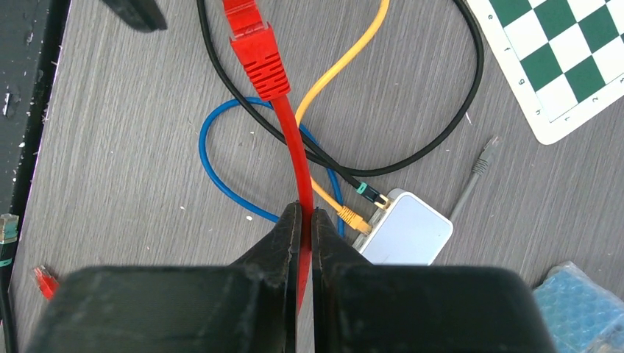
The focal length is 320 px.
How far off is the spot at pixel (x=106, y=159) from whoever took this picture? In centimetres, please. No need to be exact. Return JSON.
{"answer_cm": 28}
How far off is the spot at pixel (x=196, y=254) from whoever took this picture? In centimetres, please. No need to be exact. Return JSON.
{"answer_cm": 30}
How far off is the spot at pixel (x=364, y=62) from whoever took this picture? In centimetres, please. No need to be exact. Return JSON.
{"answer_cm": 30}
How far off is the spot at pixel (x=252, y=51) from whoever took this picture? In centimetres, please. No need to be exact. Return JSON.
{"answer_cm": 10}
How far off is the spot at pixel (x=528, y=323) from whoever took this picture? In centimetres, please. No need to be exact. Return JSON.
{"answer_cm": 3}
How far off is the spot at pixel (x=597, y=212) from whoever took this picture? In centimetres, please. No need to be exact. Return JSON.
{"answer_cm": 35}
